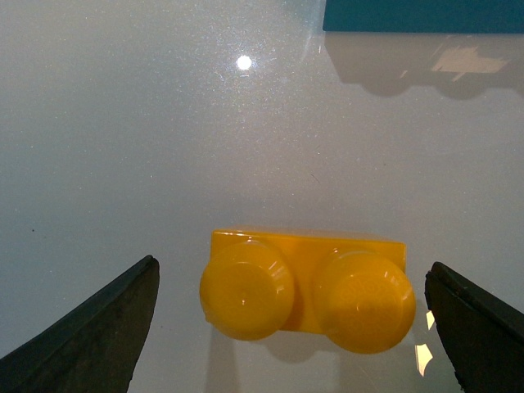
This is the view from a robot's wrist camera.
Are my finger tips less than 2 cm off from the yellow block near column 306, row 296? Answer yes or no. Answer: Yes.
